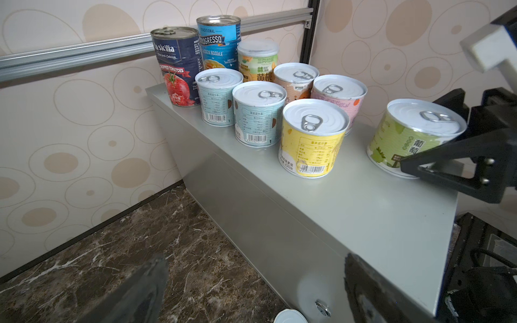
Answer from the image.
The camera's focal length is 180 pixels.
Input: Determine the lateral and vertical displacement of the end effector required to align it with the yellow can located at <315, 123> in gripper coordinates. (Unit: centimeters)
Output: Right by 6.8 cm; up by 3.3 cm.
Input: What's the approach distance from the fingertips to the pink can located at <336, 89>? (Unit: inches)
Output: 8.4 in.
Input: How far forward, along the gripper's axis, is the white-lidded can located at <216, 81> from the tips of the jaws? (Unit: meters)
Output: 0.243 m.
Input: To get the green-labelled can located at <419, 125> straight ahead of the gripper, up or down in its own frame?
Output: Up.
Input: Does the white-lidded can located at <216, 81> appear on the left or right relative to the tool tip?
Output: Left.
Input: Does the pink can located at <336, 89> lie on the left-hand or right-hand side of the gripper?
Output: Right.
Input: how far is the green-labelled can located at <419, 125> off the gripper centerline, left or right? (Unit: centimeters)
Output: Right by 17.6 cm.
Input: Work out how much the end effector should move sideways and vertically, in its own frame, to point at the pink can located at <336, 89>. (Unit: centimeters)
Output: Right by 12.0 cm; up by 5.8 cm.
